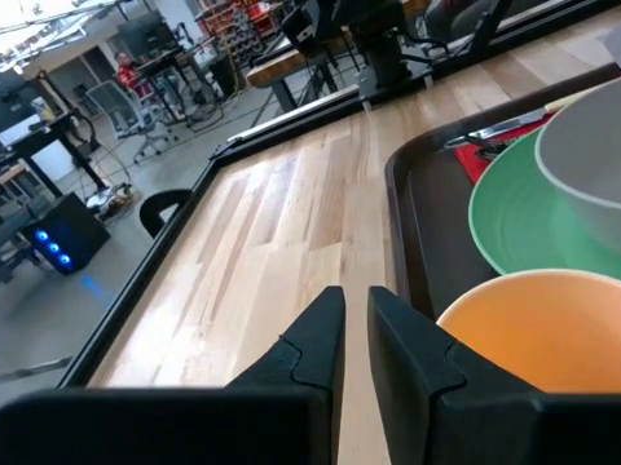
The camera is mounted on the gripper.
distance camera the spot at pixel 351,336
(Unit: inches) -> 12.8 in
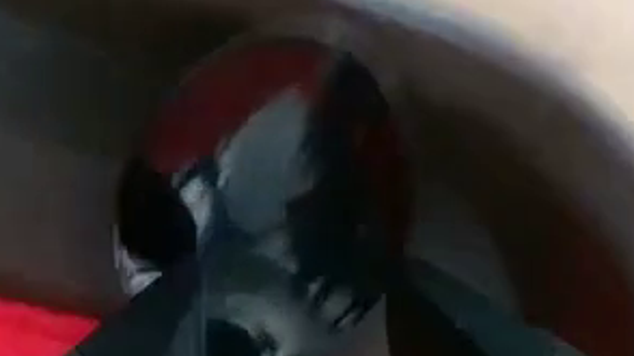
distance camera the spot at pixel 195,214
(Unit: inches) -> 3.7 in
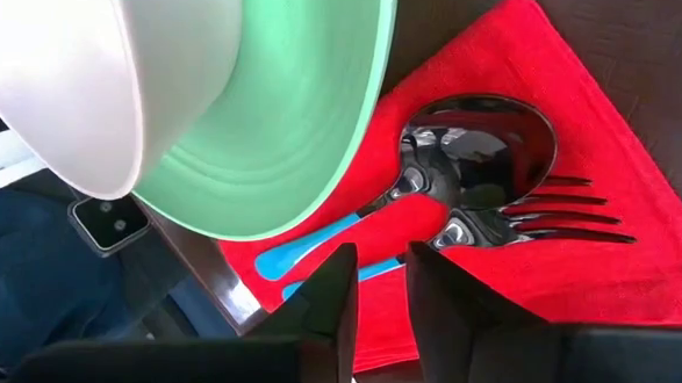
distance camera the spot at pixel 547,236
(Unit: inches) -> 5.0 in
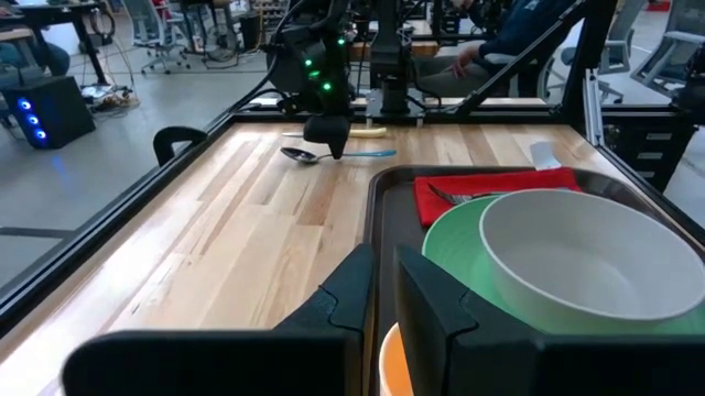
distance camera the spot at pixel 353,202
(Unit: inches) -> 20.6 in
